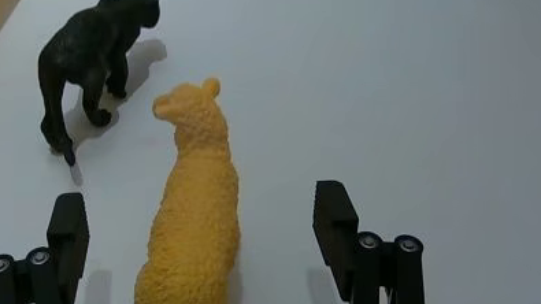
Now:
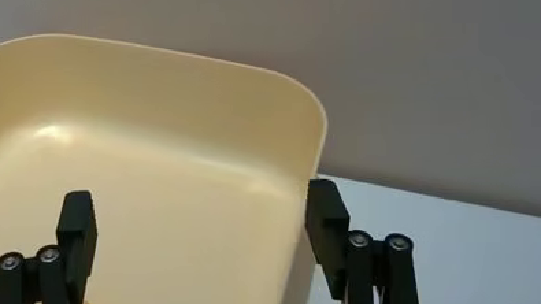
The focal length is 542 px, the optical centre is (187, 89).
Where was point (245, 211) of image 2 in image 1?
out of view
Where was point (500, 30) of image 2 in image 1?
out of view
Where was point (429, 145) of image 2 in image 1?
out of view
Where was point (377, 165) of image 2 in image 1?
out of view
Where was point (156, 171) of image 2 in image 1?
out of view
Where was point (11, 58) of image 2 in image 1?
out of view
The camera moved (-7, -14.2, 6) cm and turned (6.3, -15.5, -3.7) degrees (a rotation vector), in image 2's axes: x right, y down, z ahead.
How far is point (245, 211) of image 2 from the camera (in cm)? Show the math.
Same point in image 1: out of view, so can't triangulate
Depth ≈ 34.8 cm
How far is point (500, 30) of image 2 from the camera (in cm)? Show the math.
Same point in image 1: out of view, so can't triangulate
Depth ≈ 28.0 cm
